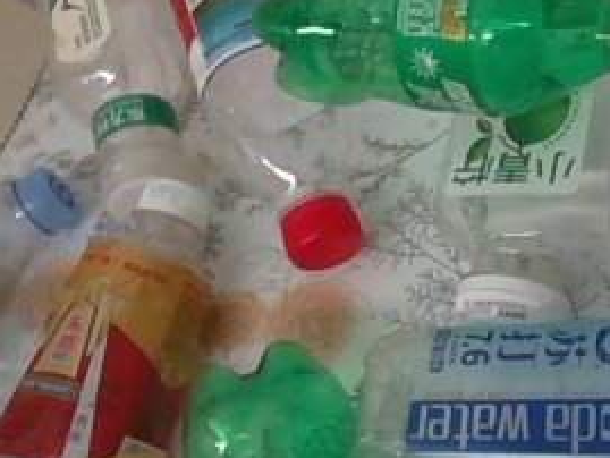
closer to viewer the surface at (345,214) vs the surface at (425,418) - The surface at (425,418)
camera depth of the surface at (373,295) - 37.5 centimeters
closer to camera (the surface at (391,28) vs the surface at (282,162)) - The surface at (391,28)
